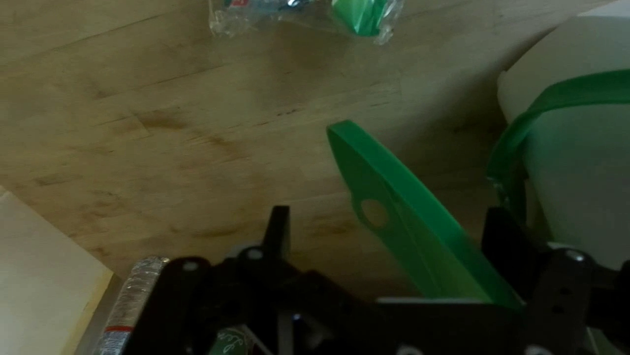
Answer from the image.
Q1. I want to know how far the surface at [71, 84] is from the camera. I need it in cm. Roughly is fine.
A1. ~30 cm

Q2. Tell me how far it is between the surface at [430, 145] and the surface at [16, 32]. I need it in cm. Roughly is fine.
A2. ~34 cm

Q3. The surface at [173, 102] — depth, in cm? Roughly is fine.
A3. ~30 cm

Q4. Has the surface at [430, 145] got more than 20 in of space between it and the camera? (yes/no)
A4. No

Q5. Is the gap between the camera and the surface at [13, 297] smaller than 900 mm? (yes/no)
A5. No

